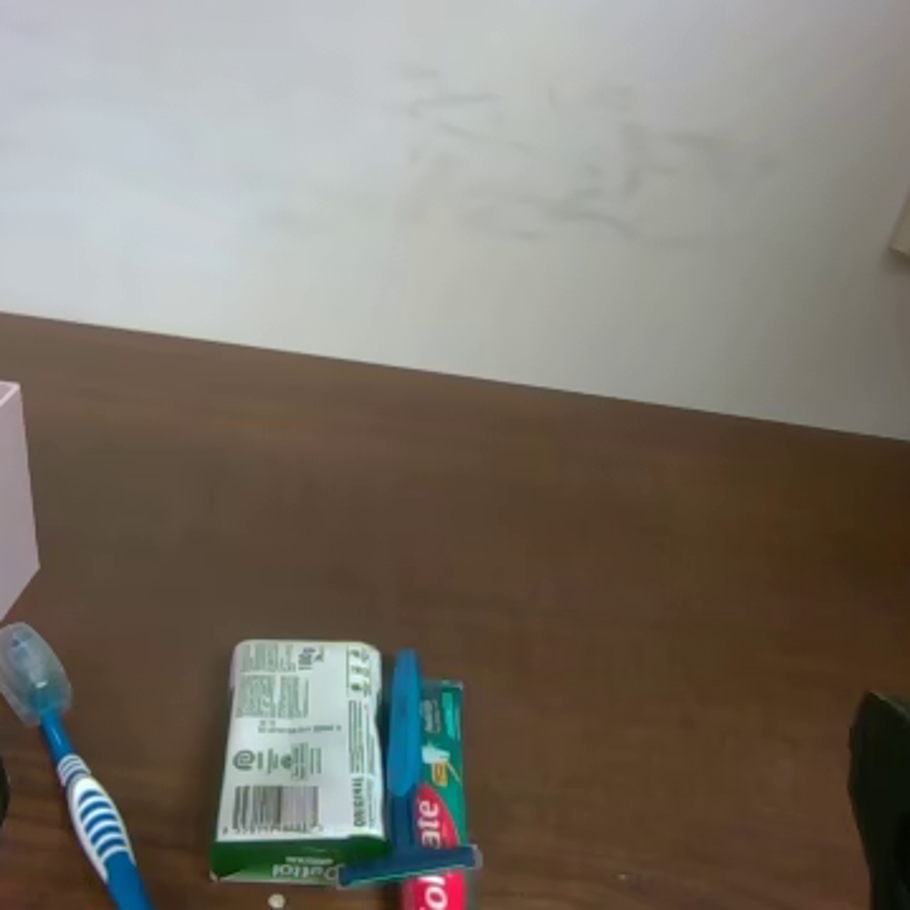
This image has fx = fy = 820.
**From which side of the photo should a sideways-moving cover start so that the toothpaste tube located at column 438, row 784 stays visible longer than the blue toothbrush located at column 29, row 671, right or left?**
left

**If some code reports x(the blue toothbrush located at column 29, row 671) > x(the toothpaste tube located at column 438, row 784) for this photo, which way across the image, right or left, does its x-axis run?**
left

